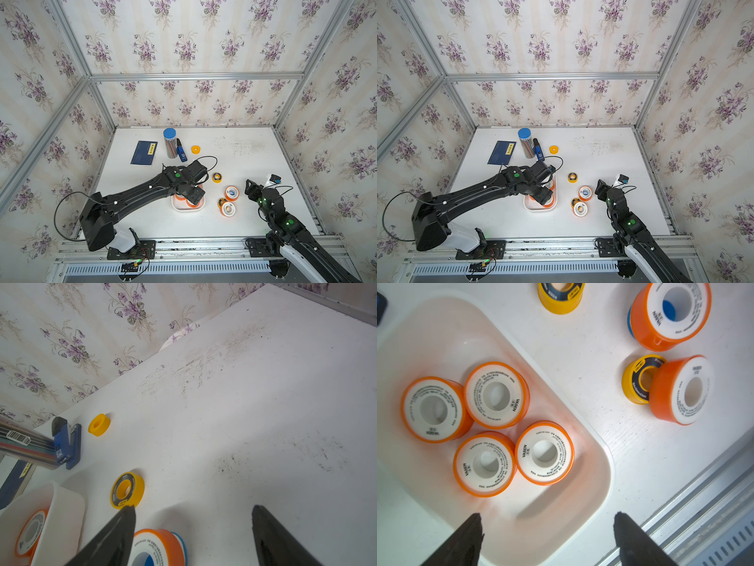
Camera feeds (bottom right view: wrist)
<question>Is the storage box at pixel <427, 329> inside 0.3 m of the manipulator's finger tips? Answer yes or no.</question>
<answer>Yes.</answer>
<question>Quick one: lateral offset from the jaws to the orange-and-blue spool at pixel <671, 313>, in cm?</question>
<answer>Around 12.3 cm right.</answer>
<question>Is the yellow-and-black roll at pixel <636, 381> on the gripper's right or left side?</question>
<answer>Should be right.</answer>
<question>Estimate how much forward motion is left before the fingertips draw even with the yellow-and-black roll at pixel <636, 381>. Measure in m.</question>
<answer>0.139 m in the pointing direction.</answer>
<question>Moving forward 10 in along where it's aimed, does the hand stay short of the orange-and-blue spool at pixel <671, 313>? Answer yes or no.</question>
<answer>No.</answer>
